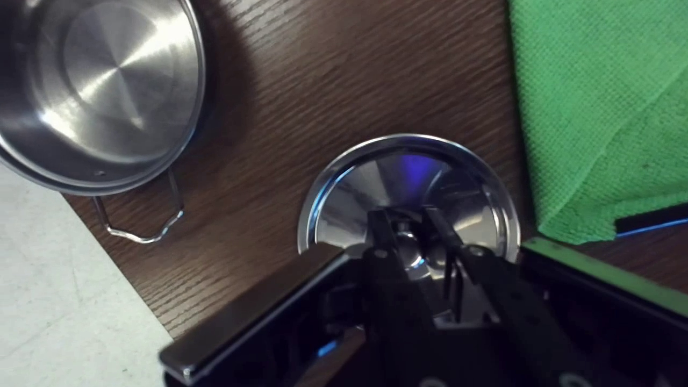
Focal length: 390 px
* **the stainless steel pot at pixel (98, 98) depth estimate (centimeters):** 17.5
